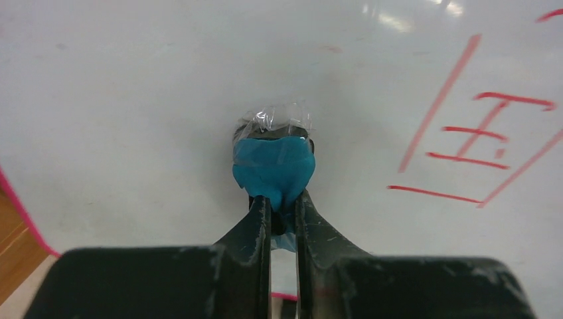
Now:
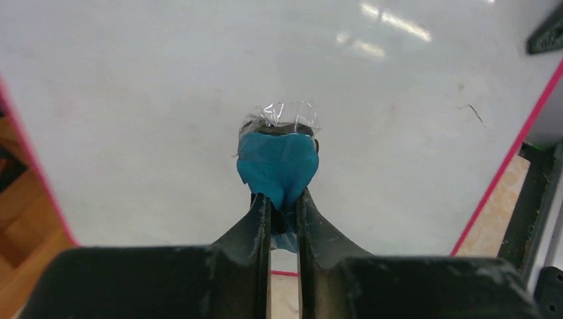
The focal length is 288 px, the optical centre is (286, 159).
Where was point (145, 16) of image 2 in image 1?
out of view
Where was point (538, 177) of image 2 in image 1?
out of view
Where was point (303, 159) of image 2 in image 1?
moved
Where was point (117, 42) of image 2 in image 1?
out of view
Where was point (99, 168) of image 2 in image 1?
[51, 167]
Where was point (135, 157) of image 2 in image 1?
[115, 151]
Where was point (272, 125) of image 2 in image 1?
moved
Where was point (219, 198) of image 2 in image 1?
hidden
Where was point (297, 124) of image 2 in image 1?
moved
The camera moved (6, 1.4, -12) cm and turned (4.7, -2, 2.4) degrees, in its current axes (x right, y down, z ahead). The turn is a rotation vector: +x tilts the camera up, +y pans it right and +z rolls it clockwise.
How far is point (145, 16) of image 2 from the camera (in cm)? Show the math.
In image 1: out of view, so can't triangulate
Depth ≈ 21.0 cm
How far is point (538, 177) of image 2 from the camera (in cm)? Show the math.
In image 1: out of view, so can't triangulate
Depth ≈ 41.5 cm
